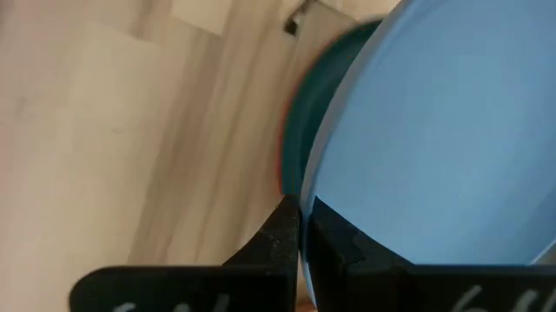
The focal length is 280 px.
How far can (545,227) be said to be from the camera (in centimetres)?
16.2

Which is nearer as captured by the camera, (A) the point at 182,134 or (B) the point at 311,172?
(B) the point at 311,172

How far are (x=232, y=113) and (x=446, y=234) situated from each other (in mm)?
170

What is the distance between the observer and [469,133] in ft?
0.43

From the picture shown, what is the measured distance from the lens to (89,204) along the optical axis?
20.0 centimetres

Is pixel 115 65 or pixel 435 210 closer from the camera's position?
pixel 435 210

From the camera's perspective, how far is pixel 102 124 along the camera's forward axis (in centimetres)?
19.9

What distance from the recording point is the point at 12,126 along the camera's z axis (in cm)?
18.2

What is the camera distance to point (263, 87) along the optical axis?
9.33 inches

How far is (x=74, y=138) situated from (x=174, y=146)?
0.07m

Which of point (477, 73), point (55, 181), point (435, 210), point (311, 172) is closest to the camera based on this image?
point (311, 172)

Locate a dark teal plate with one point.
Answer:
(303, 130)

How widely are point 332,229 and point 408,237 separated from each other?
0.08 meters

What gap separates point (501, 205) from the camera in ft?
0.51

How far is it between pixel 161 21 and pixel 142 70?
1.56 inches

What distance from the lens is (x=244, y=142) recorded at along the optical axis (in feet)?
0.77

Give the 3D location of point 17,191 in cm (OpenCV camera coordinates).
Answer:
(-17.2, 2.2, 18.5)

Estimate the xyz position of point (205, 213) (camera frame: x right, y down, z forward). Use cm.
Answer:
(-5.7, 4.5, 22.8)
